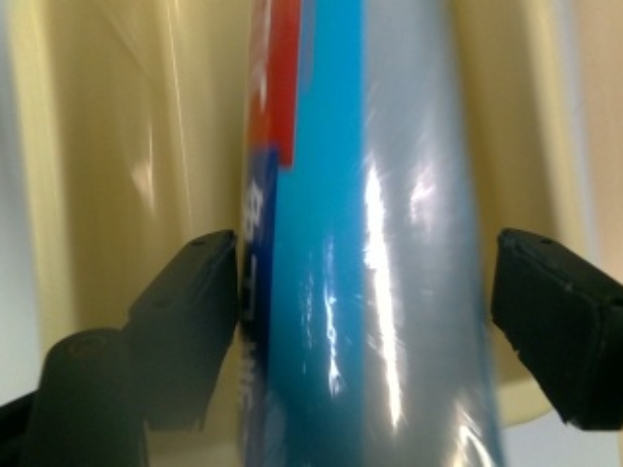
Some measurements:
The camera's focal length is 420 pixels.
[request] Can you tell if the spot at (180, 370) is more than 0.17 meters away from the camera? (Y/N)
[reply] N.
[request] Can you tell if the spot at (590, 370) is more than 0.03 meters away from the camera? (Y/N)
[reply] Y.
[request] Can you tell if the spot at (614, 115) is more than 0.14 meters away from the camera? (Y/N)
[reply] Y.
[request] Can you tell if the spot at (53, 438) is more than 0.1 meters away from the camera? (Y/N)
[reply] N.
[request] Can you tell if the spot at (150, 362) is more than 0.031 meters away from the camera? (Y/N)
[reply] Y.
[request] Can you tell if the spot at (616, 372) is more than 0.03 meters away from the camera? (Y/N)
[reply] Y.
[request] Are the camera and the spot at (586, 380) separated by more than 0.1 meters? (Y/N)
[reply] N.
